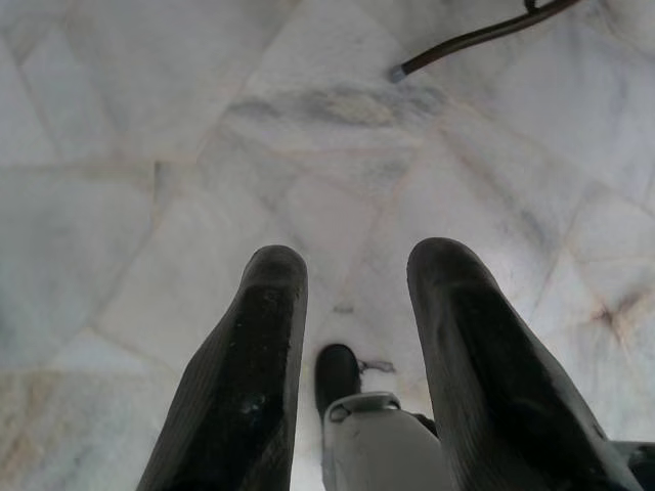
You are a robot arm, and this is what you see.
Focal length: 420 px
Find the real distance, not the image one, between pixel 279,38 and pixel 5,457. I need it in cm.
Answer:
77.1 cm
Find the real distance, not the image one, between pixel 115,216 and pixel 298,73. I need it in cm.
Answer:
38.2 cm
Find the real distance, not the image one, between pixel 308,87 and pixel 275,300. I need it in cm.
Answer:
69.4 cm
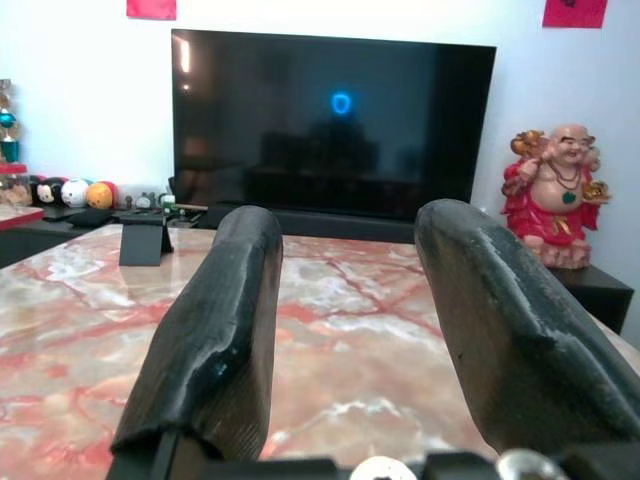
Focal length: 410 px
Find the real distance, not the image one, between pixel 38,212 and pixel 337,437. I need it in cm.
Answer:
94.7 cm
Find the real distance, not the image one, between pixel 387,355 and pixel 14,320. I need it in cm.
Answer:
42.4 cm
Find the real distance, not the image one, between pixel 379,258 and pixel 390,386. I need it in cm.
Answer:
38.8 cm
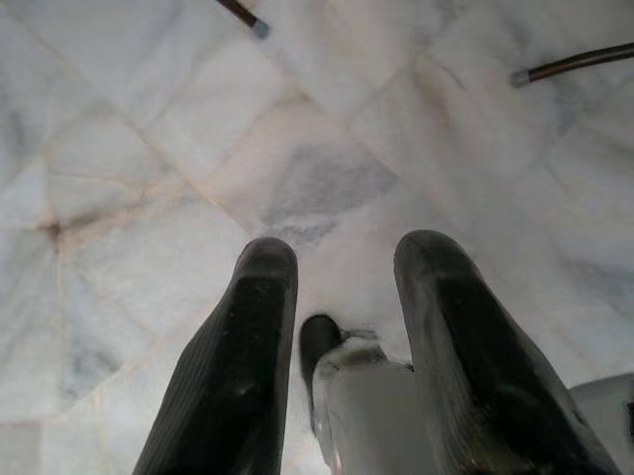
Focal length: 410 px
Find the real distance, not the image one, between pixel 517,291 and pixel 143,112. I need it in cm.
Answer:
69.3 cm
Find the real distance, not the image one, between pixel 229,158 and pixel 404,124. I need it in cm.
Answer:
30.2 cm
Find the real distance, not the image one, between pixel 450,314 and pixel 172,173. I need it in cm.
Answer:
67.0 cm
